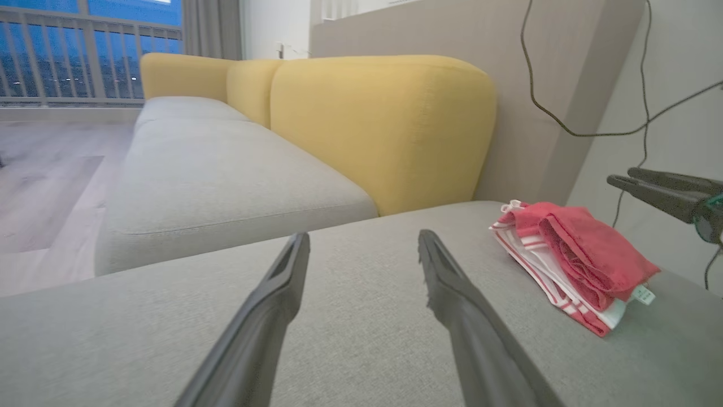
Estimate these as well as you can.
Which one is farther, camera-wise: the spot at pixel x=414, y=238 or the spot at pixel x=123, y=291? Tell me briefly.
The spot at pixel x=414, y=238, it's more distant.
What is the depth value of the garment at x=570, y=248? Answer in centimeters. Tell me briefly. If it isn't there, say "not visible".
I'd say 32.4 centimetres.
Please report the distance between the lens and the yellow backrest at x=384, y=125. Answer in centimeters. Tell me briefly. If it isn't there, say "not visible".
71.0 centimetres.
